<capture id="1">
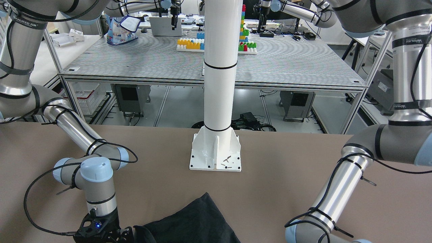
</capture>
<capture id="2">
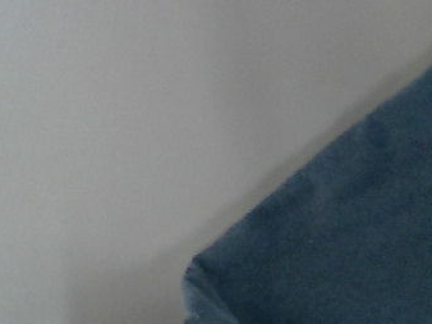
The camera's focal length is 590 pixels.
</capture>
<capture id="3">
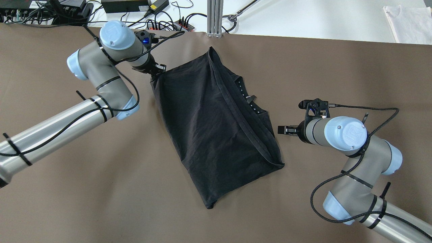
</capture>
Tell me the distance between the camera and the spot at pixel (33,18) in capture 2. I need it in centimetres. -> 19.1
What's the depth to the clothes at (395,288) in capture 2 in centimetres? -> 19.7
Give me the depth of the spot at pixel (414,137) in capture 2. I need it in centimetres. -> 20.7
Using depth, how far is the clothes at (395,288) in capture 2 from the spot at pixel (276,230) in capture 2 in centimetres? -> 4.2
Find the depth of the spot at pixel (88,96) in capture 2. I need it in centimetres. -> 19.2
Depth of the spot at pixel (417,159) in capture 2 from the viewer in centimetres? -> 20.6
